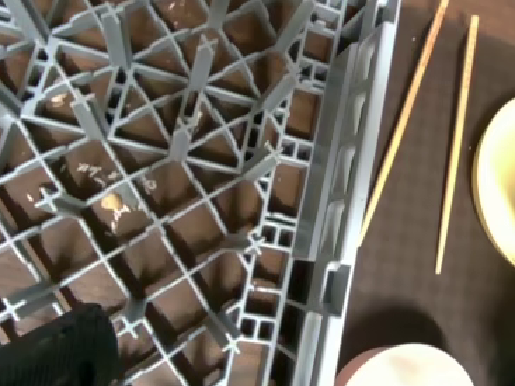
Q1. Does the gripper overshoot the thin wooden chopstick at 444,0 with its fingertips when it advances 20 cm in its pointing direction?
1) Yes 2) No
A1. 2) No

Q2. is the thin wooden chopstick at 444,0 on the left of the claw?
1) Yes 2) No
A2. 2) No

